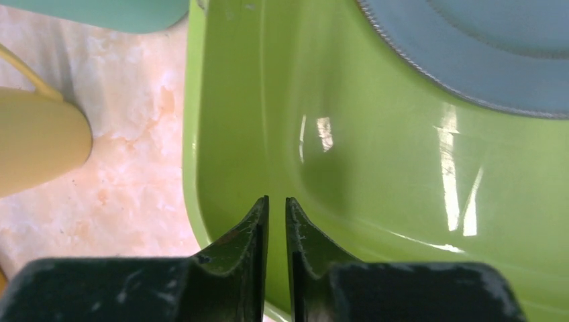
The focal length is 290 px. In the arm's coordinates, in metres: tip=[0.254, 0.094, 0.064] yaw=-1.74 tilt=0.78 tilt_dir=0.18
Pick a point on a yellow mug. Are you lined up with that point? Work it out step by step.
Yellow mug: at (46, 137)
Spot straight below the gripper: (301, 183)
Offset right in the picture ~ -0.178 m
Offset up in the picture ~ 0.028 m
Picture right, in the arm's axes = (cos(yaw), sin(yaw)) = (cos(-1.74), sin(-1.74)) = (-0.168, -0.986)
Picture up, in the arm's axes = (-sin(yaw), cos(yaw)) = (0.986, -0.168)
Move = offset right * picture right + offset up * picture up = -0.178 * (-0.168, -0.986) + 0.028 * (0.986, -0.168) = (0.058, 0.171) m
Target = tip + move = (0.254, 0.094) + (0.058, 0.171) = (0.312, 0.265) m
Distance to move = sqrt(0.058**2 + 0.171**2) = 0.181 m
Lined up (within 0.02 m)? 0.181 >= 0.02, so no
